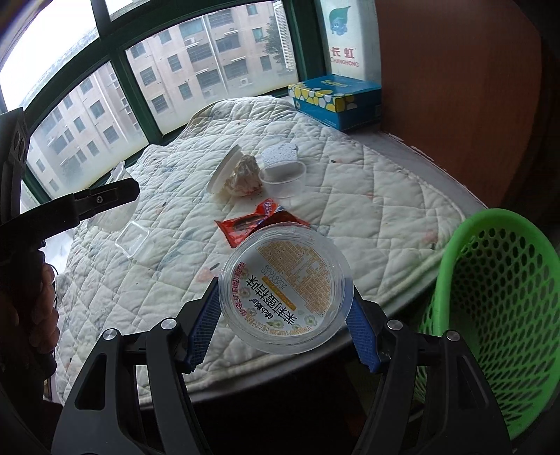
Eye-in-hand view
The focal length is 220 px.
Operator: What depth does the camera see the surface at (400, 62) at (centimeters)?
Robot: Roughly 25.2 cm from the viewpoint.
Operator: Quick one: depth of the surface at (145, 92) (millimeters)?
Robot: Close to 518 mm.
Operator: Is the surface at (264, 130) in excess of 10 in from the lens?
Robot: Yes
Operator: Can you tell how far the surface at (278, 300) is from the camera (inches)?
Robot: 4.2 in.
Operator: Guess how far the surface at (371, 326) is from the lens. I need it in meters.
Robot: It's about 0.074 m away.
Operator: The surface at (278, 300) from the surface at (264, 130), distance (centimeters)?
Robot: About 48.2 cm apart.
